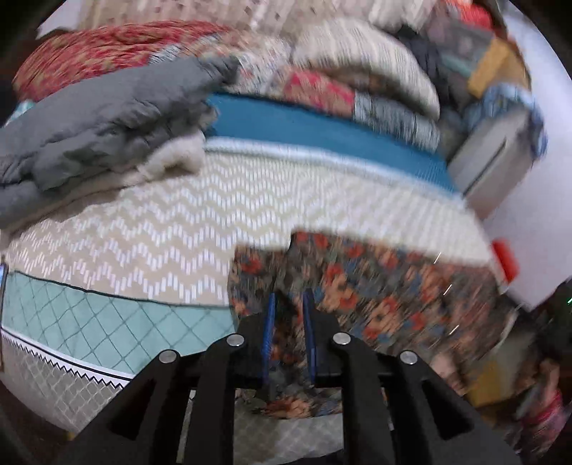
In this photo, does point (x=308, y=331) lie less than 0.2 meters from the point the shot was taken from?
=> yes
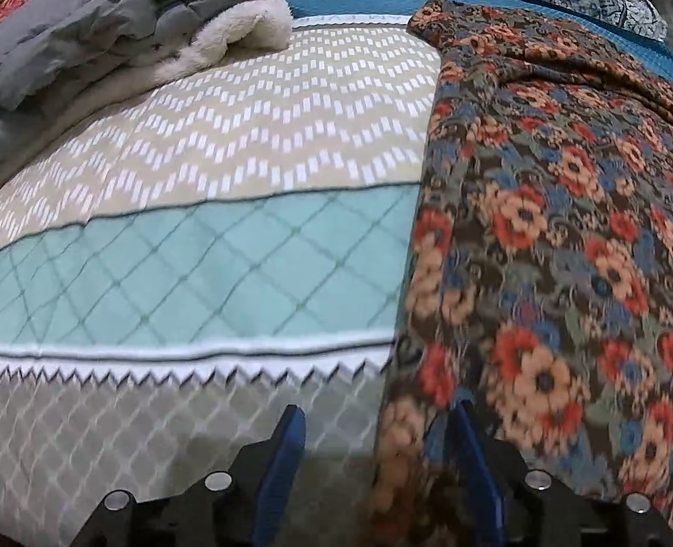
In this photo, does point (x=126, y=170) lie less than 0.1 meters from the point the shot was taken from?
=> no
